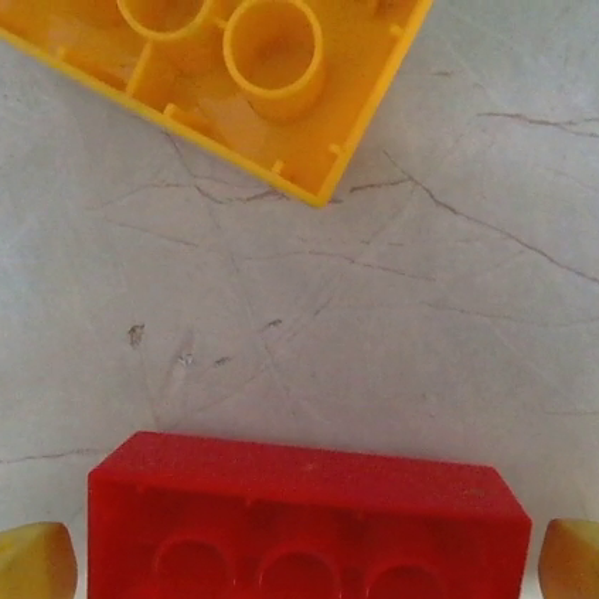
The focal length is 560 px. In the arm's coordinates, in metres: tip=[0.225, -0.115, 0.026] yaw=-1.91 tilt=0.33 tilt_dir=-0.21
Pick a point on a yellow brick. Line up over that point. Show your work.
Yellow brick: pixel (238, 71)
Spot straight below the gripper: (305, 552)
Error right in the image ~ -0.008 m
Error up in the image ~ 0.074 m
Image right, in the arm's axes = (cos(yaw), sin(yaw)) = (cos(-1.91), sin(-1.91)) = (-0.333, -0.943)
Image up, in the arm's axes = (-sin(yaw), cos(yaw)) = (0.943, -0.333)
Move = error right * image right + error up * image up = -0.008 * (-0.333, -0.943) + 0.074 * (0.943, -0.333) = (0.072, -0.017) m
New position = tip + move = (0.225, -0.115) + (0.072, -0.017) = (0.297, -0.132) m
Distance to move = sqrt(0.072**2 + (-0.017)**2) = 0.074 m
Lined up to begin with (within 0.02 m)? 0.074 >= 0.02, so no
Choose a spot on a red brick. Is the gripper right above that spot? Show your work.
Red brick: pixel (303, 489)
Spot straight below the gripper: (305, 552)
Error right in the image ~ 0.000 m
Error up in the image ~ 0.015 m
Image right, in the arm's axes = (cos(yaw), sin(yaw)) = (cos(-1.91), sin(-1.91)) = (-0.333, -0.943)
Image up, in the arm's axes = (-sin(yaw), cos(yaw)) = (0.943, -0.333)
Move = error right * image right + error up * image up = 0.000 * (-0.333, -0.943) + 0.015 * (0.943, -0.333) = (0.014, -0.005) m
New position = tip + move = (0.225, -0.115) + (0.014, -0.005) = (0.239, -0.120) m
Distance to move = sqrt(0.014**2 + (-0.005)**2) = 0.015 m
Lined up (within 0.02 m)? 0.015 < 0.02, so yes
